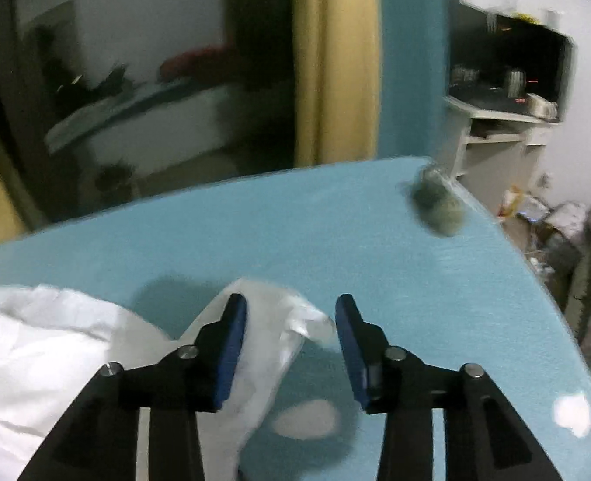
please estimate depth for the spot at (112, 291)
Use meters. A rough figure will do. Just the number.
0.20
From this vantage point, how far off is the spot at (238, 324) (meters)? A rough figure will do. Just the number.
0.11
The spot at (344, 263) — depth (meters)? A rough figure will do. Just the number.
0.20
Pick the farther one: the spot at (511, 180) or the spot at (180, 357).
spot at (511, 180)
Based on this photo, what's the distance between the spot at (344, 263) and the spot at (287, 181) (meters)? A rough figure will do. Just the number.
0.12
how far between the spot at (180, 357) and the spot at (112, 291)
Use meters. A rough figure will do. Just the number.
0.17
